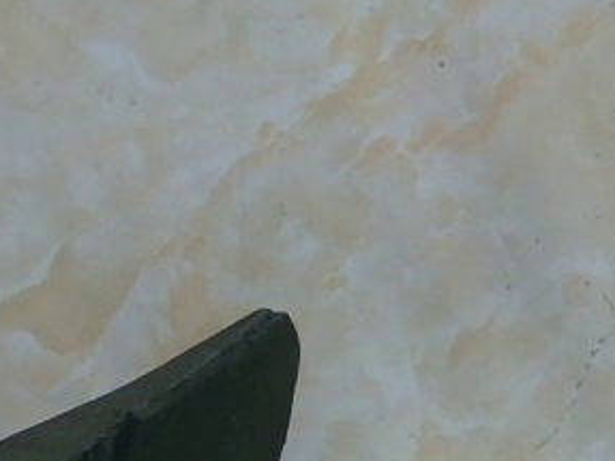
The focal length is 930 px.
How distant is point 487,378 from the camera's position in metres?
0.301

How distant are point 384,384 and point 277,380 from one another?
16.2 centimetres

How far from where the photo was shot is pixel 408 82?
31.4 cm

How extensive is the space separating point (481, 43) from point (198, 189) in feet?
0.344

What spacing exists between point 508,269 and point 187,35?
0.130m

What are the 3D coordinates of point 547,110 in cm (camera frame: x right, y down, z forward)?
(8.2, -4.1, 31.0)

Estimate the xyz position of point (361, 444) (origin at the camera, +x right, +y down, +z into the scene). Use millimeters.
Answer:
(18, 68, 301)

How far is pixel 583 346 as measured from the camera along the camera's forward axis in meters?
0.300

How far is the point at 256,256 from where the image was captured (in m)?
0.310

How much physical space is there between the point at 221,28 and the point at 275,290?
3.45 inches

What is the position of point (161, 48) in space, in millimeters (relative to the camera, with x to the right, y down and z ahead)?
(-45, -59, 320)

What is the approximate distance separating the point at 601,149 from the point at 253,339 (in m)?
0.208

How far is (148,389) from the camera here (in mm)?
113

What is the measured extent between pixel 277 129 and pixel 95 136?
0.055 meters

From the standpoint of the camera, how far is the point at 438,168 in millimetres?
310

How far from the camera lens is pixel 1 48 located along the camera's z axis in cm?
32.2

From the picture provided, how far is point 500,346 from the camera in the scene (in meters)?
0.302

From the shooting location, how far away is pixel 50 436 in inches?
3.98
